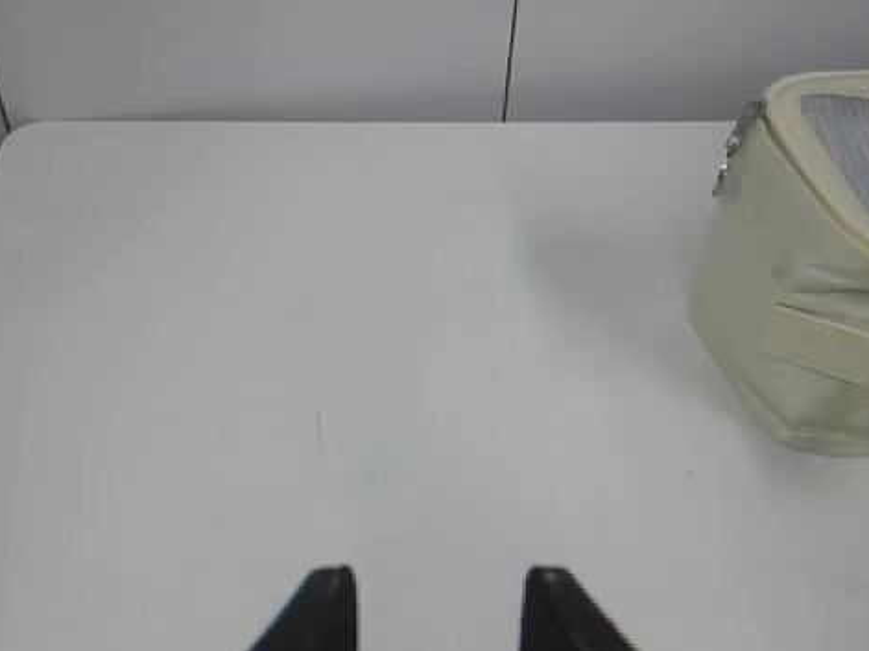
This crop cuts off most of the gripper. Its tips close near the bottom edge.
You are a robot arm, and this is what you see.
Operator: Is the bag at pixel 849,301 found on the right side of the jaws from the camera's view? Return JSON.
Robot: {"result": true}
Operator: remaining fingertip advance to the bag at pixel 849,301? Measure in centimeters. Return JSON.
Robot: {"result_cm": 21.4}
